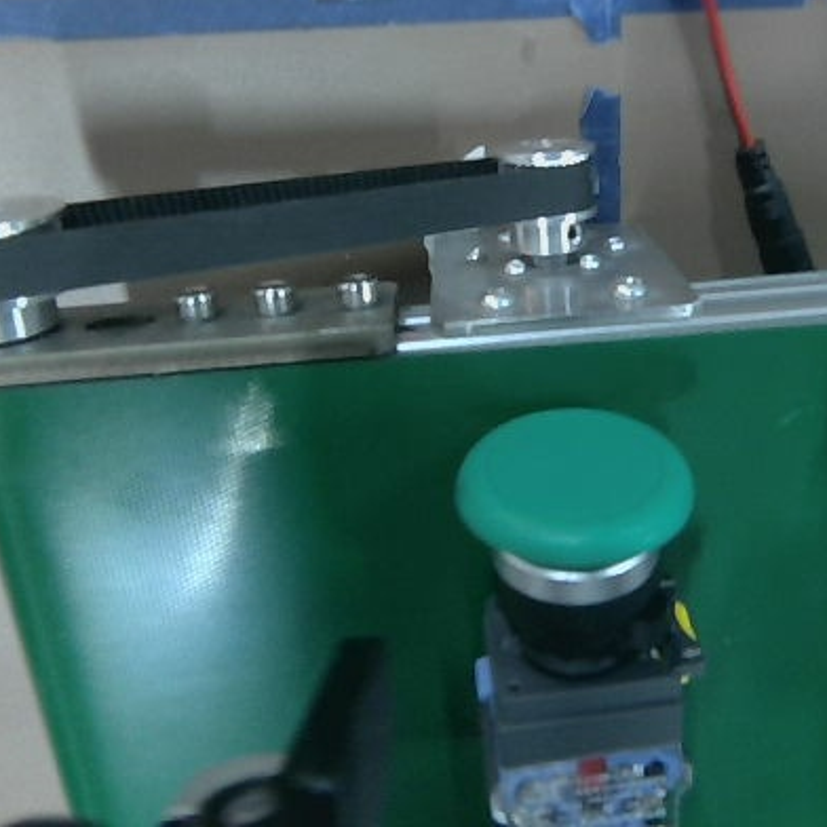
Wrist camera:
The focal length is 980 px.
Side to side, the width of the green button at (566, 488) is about 4.0 cm.
